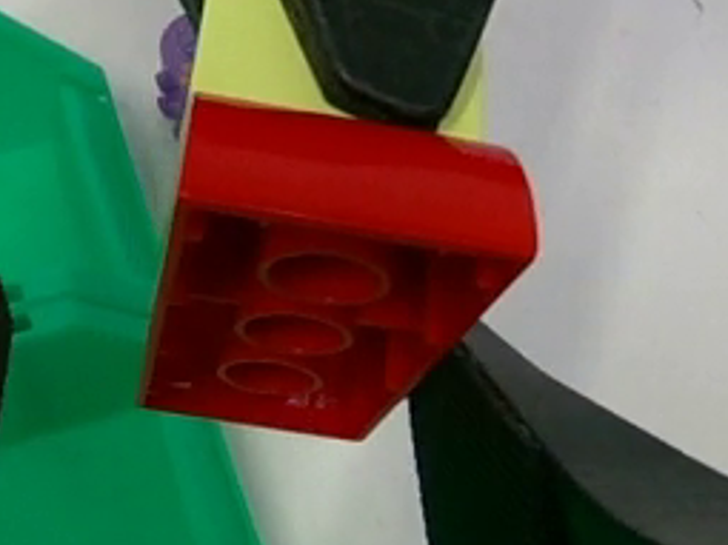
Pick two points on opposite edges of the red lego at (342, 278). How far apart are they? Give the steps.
Physical size ~ 3.1 cm
Edge pixels: (170, 250), (489, 302)
Apparent size = sqrt((489 - 170)**2 + (302 - 250)**2) = 323 px
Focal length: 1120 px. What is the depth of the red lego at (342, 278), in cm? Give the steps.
Depth = focal length * physical size / apparent size = 1120 * 3.1 / 323 = 10.7 cm
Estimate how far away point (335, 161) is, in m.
0.10
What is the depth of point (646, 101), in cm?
48.1
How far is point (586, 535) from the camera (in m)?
0.07
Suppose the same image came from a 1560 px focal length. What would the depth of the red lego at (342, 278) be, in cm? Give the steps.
Depth = focal length * physical size / apparent size = 1560 * 3.1 / 323 = 15.0 cm
